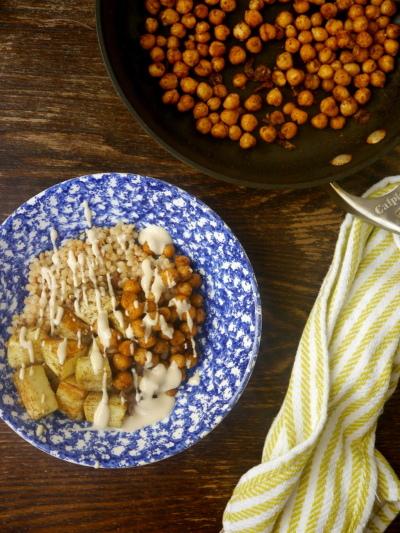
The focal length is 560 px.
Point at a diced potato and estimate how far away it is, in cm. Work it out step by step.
Location: (35, 392)
Edge pixels: (25, 368), (45, 415)
Size in the image = √((45 - 25)² + (415 - 368)²) = 51 px
Physical size ≈ 3.8 cm
Distance from the camera = focal length × physical size / size in the image = 560 × 3.8 / 51 = 41.7 cm
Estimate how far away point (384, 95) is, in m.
0.450
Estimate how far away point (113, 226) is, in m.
0.457
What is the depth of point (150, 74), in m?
0.439
